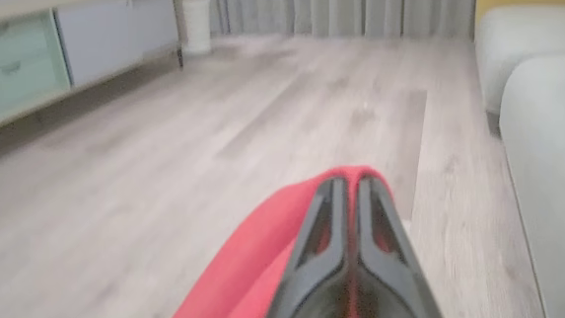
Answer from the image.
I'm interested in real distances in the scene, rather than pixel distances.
Operator: Tell me how far it is between point <426, 86> and point <35, 257>. A rough figure will do.
Robot: ~1.9 m.
Operator: From this vantage point, how far off is point <426, 86>? A rough figure will do.
Robot: ~2.4 m.
Operator: Could you estimate how far point <74, 127> is from the camera? A rough figure will do.
Robot: ~2.2 m.
Operator: Depth reading at point <35, 257>? A rough figure will do.
Robot: ~1.3 m.
